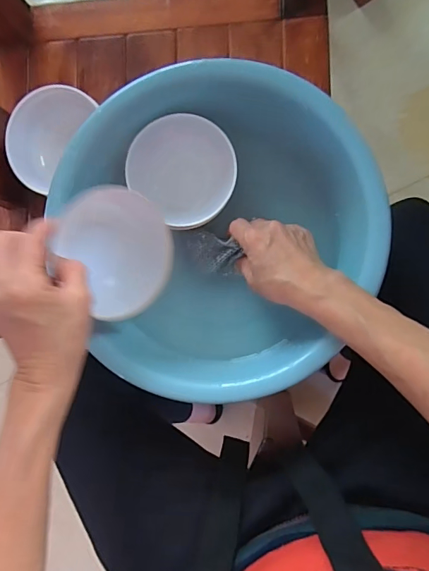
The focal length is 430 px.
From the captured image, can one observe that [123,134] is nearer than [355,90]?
Yes

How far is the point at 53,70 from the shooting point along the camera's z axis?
0.560 metres

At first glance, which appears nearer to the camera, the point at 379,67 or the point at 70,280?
the point at 70,280

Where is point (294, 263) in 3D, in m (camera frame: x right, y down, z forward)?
(0.072, -0.020, 0.388)

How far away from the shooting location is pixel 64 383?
0.323 meters

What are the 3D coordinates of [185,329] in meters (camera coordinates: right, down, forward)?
(-0.036, 0.054, 0.531)

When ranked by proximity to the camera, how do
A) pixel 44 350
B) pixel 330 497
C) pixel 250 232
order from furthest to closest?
pixel 250 232
pixel 330 497
pixel 44 350

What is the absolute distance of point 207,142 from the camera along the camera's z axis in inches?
18.54

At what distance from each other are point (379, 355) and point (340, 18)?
884mm

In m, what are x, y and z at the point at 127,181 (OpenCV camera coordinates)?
(-0.093, -0.111, 0.462)

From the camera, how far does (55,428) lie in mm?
319

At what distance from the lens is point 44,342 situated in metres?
0.311

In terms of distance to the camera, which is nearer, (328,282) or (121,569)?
(328,282)

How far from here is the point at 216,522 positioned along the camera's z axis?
40.8 centimetres

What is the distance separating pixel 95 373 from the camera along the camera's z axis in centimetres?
48.2

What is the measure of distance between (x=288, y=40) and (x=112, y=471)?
53.8 cm

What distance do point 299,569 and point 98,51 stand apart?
23.55 inches

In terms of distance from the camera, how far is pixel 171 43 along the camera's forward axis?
0.550 meters

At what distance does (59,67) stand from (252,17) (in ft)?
0.834

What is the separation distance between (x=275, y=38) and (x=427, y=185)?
52.9 centimetres

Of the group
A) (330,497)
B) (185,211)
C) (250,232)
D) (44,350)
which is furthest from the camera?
(185,211)

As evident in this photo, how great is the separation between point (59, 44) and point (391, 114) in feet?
2.148

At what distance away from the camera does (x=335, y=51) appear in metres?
0.898
